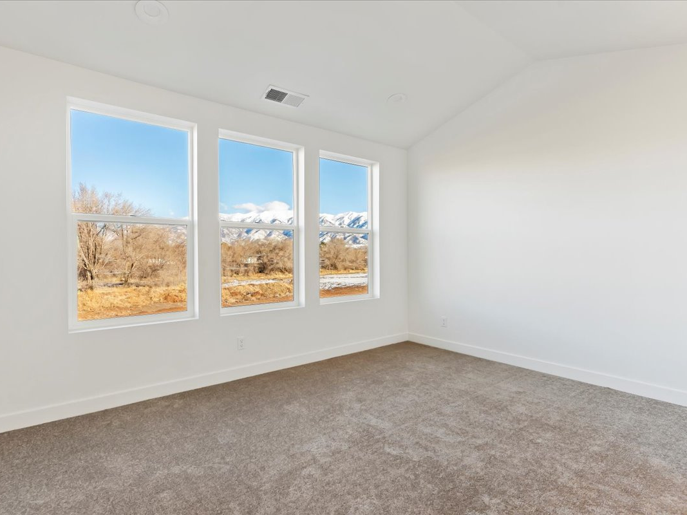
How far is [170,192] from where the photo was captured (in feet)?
11.0

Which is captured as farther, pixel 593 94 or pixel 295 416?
pixel 593 94

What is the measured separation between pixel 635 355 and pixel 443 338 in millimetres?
1933

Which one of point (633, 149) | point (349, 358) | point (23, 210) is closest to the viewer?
point (23, 210)

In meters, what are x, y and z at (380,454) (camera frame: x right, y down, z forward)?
(0.22, 1.19, 2.24)

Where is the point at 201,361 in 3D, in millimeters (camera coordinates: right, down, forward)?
(-1302, 951, 3370)

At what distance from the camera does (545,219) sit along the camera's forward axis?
3.81 m

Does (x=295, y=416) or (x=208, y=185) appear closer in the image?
(x=295, y=416)

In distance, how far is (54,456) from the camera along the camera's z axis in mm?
2198

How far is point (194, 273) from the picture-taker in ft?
11.2

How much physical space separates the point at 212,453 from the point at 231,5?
294 cm

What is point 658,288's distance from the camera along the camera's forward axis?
10.3ft

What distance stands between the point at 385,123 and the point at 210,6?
92.5 inches

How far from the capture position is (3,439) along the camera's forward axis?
238 centimetres

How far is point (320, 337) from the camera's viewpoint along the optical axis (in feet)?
14.0

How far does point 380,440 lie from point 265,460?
29.0 inches

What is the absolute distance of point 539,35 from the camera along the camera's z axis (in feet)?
10.5

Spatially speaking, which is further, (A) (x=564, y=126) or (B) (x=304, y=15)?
(A) (x=564, y=126)

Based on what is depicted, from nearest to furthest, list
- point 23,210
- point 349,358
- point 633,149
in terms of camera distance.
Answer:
point 23,210
point 633,149
point 349,358

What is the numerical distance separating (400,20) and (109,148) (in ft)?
8.47

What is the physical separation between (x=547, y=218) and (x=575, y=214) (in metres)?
0.26

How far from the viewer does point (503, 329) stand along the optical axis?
4.14 metres

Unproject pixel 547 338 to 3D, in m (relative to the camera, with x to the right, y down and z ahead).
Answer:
(2.06, 0.82, 3.79)
